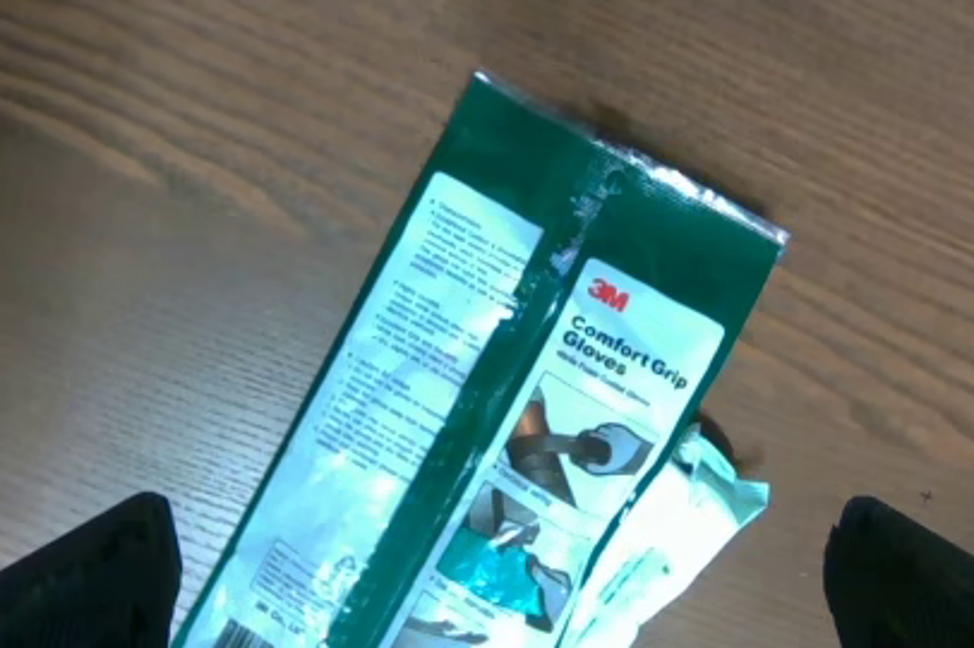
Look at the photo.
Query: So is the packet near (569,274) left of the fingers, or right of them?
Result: right
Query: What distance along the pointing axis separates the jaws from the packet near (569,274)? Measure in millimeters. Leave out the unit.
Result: 196
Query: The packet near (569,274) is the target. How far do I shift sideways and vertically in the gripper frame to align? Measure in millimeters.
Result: 28 to the right / 63 down
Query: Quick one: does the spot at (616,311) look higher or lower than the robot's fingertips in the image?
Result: higher
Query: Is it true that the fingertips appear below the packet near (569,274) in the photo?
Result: yes
